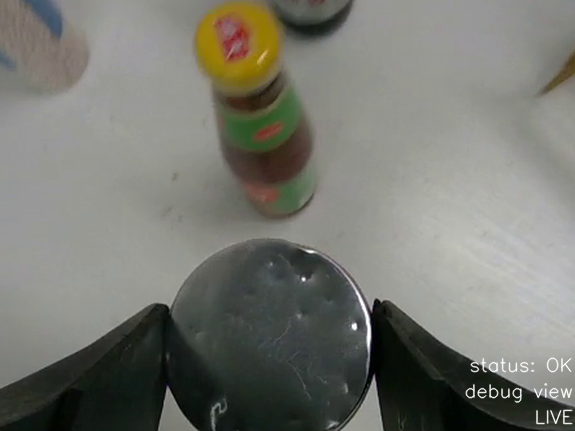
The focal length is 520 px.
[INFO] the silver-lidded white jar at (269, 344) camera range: 124 millimeters
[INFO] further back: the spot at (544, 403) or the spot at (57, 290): the spot at (57, 290)
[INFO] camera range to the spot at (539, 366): 336 millimeters
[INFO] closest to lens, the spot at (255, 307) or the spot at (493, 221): the spot at (255, 307)
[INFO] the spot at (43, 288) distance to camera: 370 millimeters
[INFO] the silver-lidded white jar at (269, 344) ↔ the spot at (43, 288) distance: 302 millimeters
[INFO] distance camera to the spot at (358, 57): 396 millimeters
